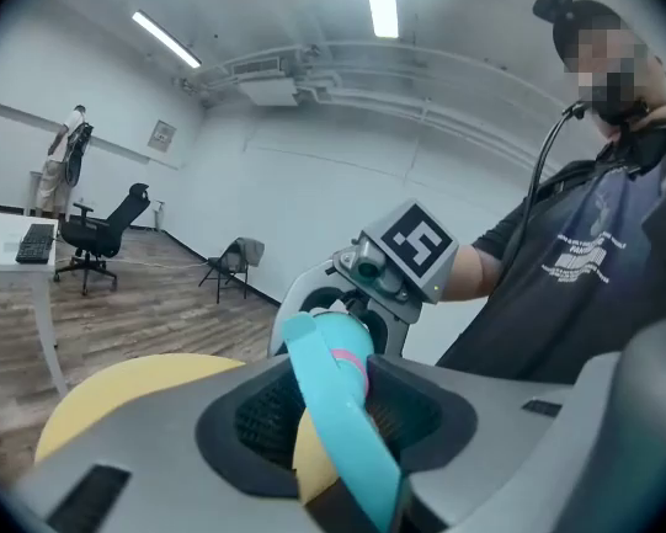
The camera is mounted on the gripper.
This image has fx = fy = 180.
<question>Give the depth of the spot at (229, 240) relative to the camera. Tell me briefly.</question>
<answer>In camera coordinates, the spot at (229, 240) has a depth of 2.958 meters.</answer>
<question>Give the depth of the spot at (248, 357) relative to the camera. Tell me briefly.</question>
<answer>In camera coordinates, the spot at (248, 357) has a depth of 1.530 meters.</answer>
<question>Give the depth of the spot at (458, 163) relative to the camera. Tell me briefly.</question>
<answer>In camera coordinates, the spot at (458, 163) has a depth of 1.997 meters.</answer>
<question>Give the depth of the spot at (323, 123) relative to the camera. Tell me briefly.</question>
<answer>In camera coordinates, the spot at (323, 123) has a depth of 2.446 meters.</answer>
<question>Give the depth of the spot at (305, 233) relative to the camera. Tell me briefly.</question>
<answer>In camera coordinates, the spot at (305, 233) has a depth of 2.590 meters.</answer>
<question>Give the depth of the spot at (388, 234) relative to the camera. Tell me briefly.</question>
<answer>In camera coordinates, the spot at (388, 234) has a depth of 0.164 meters.</answer>
